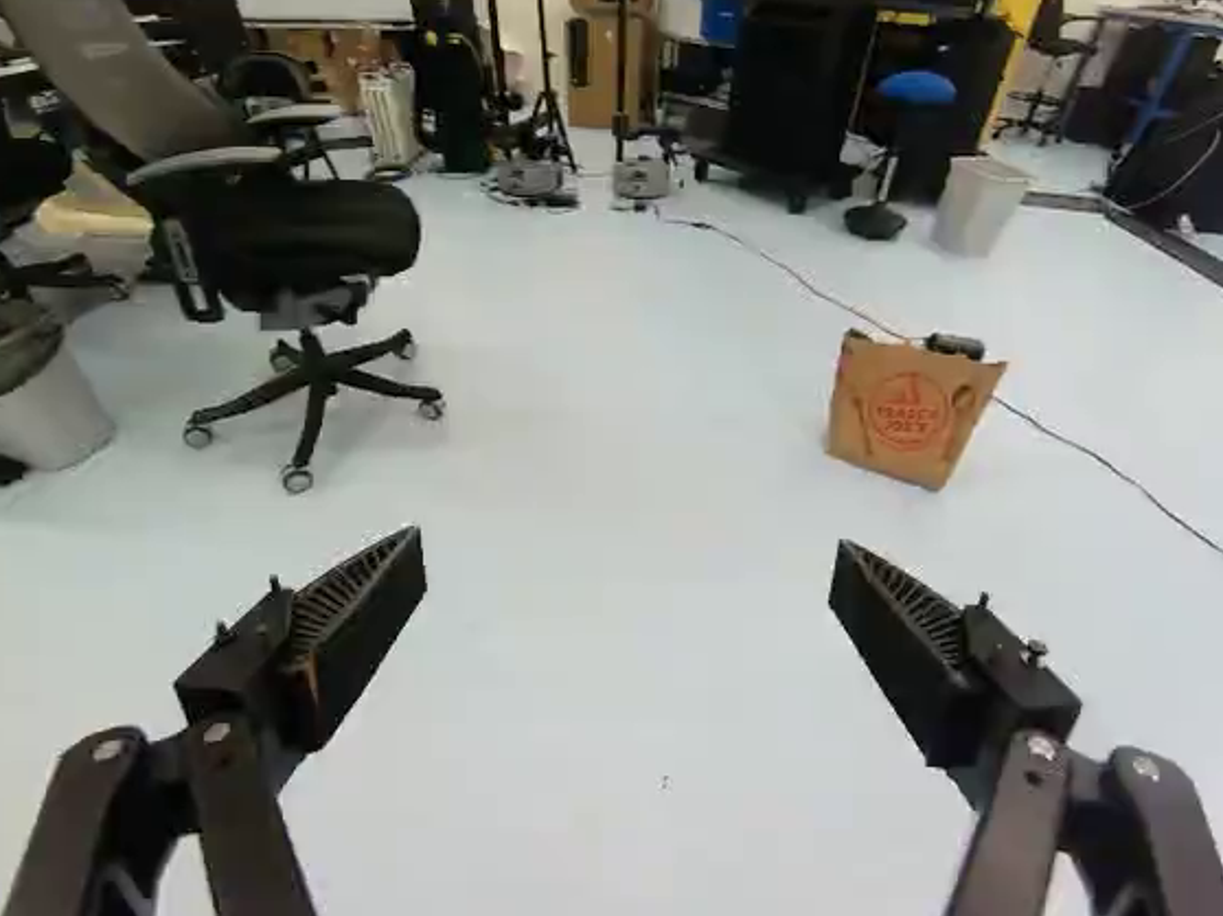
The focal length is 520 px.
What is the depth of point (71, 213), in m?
2.290
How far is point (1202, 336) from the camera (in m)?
2.031
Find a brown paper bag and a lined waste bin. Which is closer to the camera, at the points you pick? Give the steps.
Brown paper bag: pixel (904, 415), depth ≈ 133.0 cm
Lined waste bin: pixel (38, 408), depth ≈ 120.4 cm
Compare the depths: 120.4 < 133.0
Closer: lined waste bin
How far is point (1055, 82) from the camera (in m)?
4.996
